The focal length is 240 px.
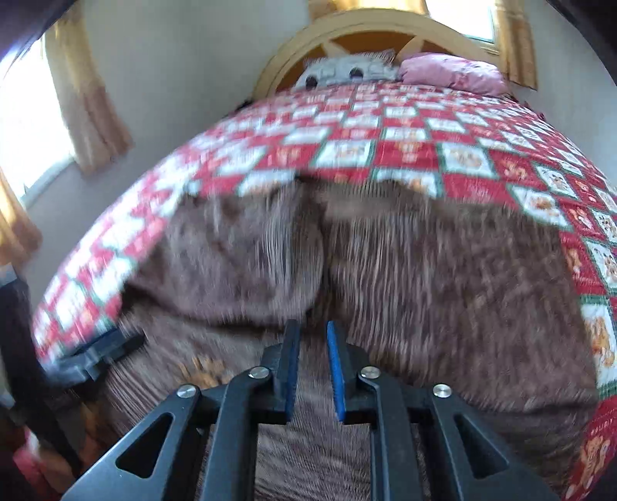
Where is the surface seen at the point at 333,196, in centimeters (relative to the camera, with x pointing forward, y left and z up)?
(24.5, -2.4, 7.4)

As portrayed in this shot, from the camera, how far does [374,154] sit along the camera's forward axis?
12.10 inches

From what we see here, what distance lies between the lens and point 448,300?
125 mm

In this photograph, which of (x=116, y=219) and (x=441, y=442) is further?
(x=116, y=219)

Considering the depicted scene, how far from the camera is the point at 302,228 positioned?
0.658 ft

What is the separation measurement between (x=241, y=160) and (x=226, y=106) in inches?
70.20

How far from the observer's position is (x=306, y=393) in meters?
0.118

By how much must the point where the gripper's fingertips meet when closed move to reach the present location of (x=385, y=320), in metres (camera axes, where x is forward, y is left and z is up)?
(0.001, -0.042, 0.005)

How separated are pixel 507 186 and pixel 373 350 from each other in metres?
0.281

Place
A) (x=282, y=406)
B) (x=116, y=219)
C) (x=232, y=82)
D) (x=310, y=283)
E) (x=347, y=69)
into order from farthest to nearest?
(x=232, y=82)
(x=347, y=69)
(x=116, y=219)
(x=310, y=283)
(x=282, y=406)

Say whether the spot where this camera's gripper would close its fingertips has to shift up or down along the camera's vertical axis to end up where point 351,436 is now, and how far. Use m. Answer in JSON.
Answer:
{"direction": "down", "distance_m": 0.050}

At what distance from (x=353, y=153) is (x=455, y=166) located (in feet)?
0.497

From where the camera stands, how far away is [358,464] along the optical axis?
0.083 meters

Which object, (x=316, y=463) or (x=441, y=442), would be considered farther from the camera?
(x=316, y=463)

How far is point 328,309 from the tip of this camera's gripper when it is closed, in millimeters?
27

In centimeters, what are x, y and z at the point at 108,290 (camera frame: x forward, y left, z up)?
(24.2, 28.5, -3.6)

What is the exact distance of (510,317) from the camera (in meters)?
0.103

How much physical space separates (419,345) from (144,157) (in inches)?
69.22

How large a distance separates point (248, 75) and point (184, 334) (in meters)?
1.970

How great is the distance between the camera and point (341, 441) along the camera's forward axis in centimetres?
9.4

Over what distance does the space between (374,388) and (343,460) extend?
6.2 centimetres

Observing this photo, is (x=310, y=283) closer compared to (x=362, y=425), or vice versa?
(x=362, y=425)

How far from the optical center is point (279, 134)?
454 mm

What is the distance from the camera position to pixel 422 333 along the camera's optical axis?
0.118 m

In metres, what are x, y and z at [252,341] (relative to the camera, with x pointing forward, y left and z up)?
(0.153, 0.040, -0.052)

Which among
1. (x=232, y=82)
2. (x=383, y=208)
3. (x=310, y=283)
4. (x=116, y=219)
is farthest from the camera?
(x=232, y=82)

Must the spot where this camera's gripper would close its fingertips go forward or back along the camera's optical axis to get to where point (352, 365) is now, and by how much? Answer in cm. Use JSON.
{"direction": "back", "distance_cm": 5.0}
